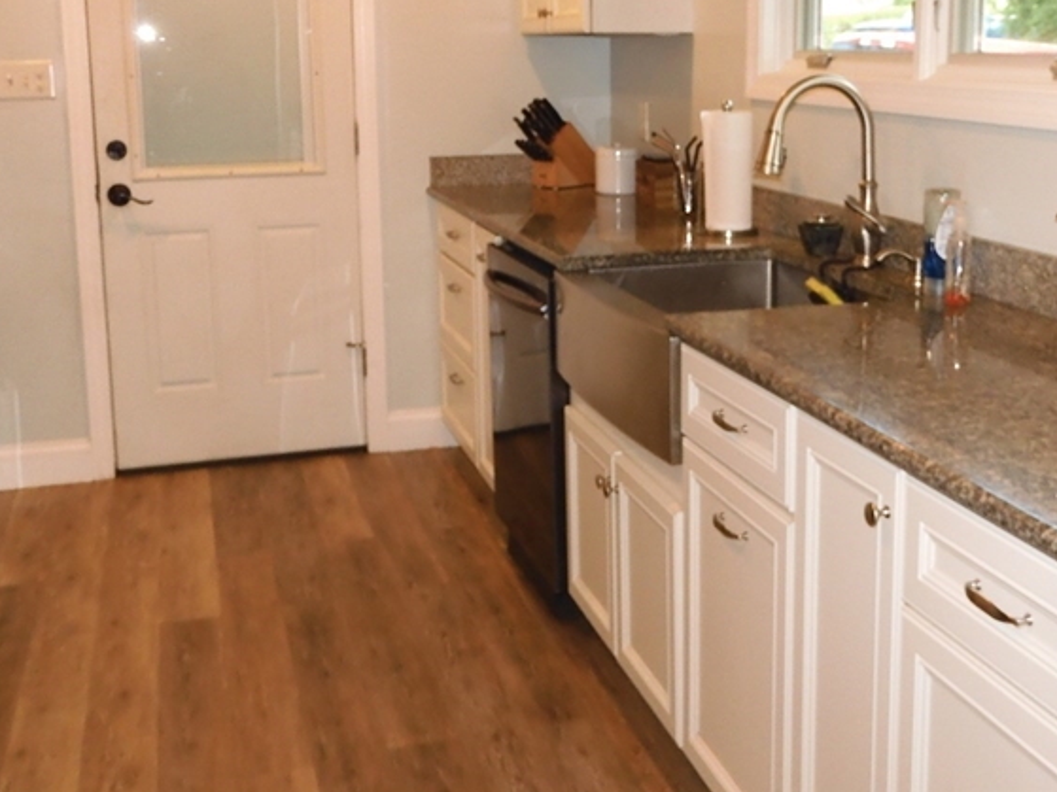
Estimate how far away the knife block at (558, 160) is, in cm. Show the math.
Edge pixels: (563, 123), (563, 189)
Real size ≈ 22.5 cm
Apparent size = 189 - 123 = 66 px
Focal length ≈ 1340 px
Distance = focal length × real size / apparent size = 1340 × 22.5 / 66 = 456.8 cm
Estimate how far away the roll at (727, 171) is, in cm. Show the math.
Edge pixels: (727, 109), (727, 234)
Real size ≈ 32.1 cm
Apparent size = 234 - 109 = 125 px
Distance = focal length × real size / apparent size = 1340 × 32.1 / 125 = 344.1 cm
